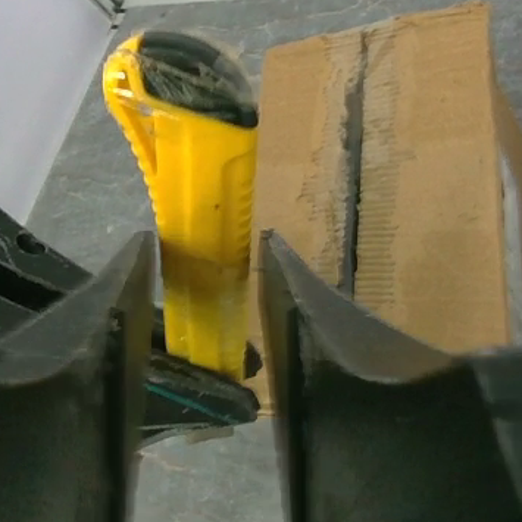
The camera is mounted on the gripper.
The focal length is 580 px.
> Which way across the photo must the box located at <390, 174> be dragged so that it reaches the yellow-handled cutter? Answer right or left.
Left.
> Look at the box located at <390, 174>. Is the yellow-handled cutter farther from the camera than that, or closer?
Closer.
